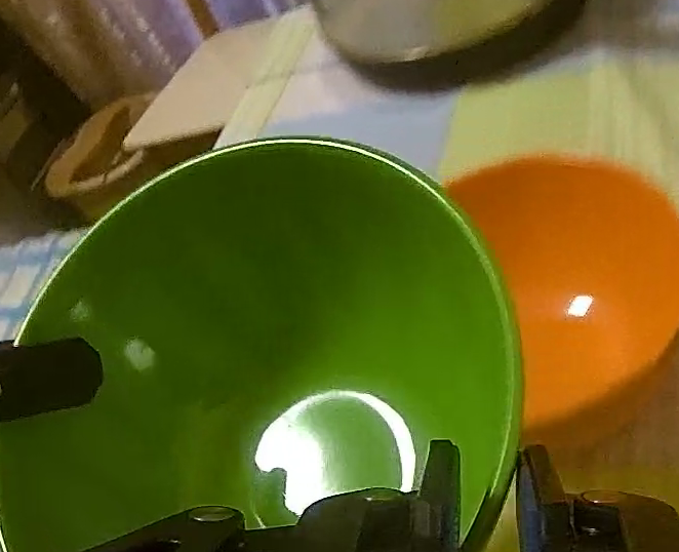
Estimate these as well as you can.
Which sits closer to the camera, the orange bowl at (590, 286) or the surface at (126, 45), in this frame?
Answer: The orange bowl at (590, 286)
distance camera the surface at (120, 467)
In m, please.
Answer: 0.200 metres
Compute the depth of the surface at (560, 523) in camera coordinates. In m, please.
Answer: 0.089 metres
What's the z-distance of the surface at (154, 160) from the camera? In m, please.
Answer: 1.589 metres
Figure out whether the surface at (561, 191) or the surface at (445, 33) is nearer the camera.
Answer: The surface at (561, 191)
